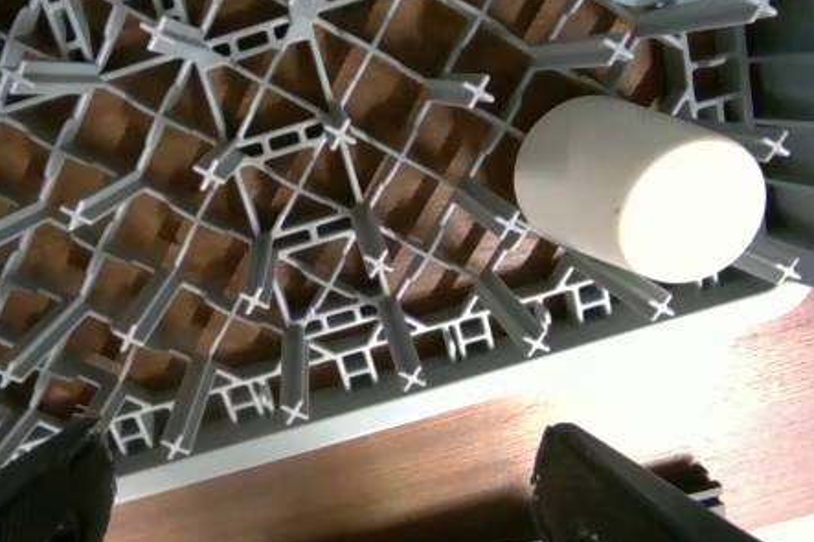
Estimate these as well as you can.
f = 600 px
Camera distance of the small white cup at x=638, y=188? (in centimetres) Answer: The depth is 21.6cm.
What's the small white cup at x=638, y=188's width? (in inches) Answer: About 2.5in across.
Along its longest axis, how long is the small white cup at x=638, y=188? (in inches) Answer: Probably 4.0in.
